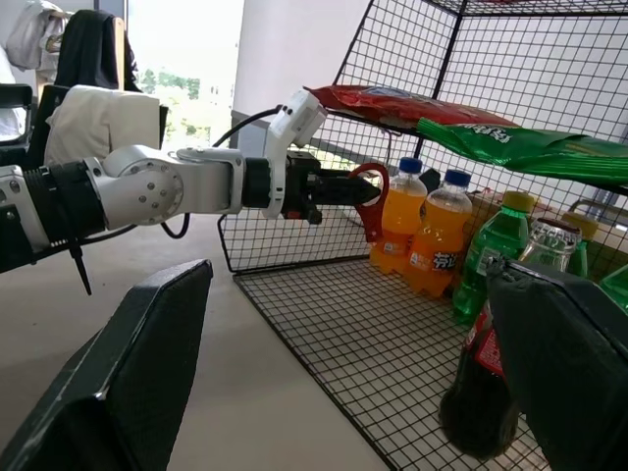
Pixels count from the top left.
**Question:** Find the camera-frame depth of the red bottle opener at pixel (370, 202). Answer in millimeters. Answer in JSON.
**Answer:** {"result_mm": 393}

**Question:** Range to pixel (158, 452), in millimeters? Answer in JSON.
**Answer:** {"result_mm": 67}

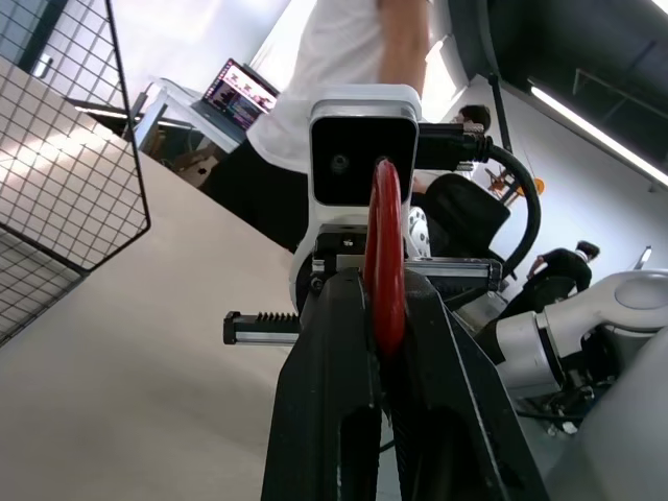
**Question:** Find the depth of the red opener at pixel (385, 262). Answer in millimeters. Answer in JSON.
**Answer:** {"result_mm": 70}

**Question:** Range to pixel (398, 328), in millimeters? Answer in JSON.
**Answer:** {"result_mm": 67}

